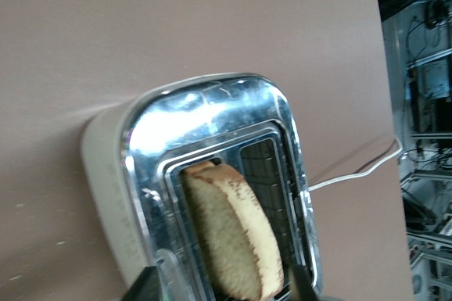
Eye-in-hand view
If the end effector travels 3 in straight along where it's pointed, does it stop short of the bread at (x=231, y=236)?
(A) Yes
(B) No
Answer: (B)
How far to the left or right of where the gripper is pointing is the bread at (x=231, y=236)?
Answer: Right 0.1 in
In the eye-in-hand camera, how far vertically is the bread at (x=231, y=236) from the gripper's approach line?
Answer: Up 0.4 in
